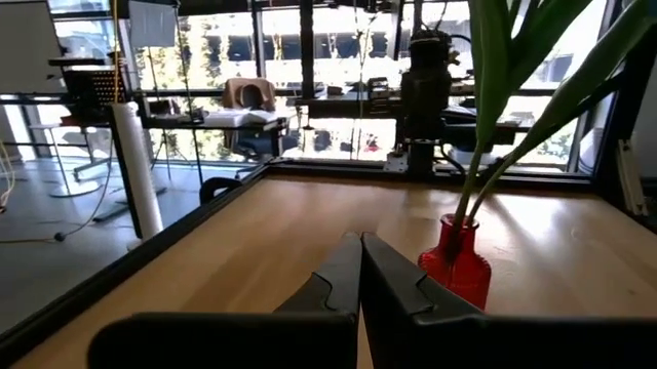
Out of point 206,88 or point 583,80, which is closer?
point 583,80

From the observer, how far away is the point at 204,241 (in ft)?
1.638

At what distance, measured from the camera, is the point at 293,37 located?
3.432 metres

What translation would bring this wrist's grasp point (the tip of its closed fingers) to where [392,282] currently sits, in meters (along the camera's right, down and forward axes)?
(0.003, 0.001, -0.039)

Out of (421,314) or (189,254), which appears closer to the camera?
(421,314)

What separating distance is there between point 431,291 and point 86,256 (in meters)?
2.646

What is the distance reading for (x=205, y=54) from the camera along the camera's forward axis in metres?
3.489

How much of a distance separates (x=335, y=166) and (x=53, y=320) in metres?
0.611

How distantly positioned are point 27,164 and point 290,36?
3.261m

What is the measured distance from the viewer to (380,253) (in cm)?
8.6

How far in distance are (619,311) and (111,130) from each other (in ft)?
7.917

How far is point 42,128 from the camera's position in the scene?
11.446ft

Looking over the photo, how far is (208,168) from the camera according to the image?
3518mm

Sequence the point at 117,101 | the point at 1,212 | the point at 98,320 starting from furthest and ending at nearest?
the point at 1,212, the point at 117,101, the point at 98,320

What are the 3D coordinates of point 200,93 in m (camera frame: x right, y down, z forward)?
(-1.395, -1.001, 3.525)

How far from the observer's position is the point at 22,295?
5.788 ft

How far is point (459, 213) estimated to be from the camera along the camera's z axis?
26.4cm

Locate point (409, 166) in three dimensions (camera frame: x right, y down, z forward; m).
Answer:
(0.178, -0.048, 0.765)

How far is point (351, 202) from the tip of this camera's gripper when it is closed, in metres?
0.538

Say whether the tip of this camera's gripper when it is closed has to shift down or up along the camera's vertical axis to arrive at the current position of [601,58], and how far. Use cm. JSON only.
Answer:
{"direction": "up", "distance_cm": 9.6}

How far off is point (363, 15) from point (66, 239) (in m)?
2.515

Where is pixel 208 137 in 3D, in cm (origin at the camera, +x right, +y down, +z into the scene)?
(-127.5, -51.7, 344.4)

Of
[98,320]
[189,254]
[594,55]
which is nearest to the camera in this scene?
[594,55]

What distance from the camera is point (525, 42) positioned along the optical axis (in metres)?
0.174

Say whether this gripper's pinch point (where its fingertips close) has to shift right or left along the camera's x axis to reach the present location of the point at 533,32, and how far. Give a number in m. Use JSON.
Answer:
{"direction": "right", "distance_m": 0.094}

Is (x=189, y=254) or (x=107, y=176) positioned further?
(x=107, y=176)

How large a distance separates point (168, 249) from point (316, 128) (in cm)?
85.2
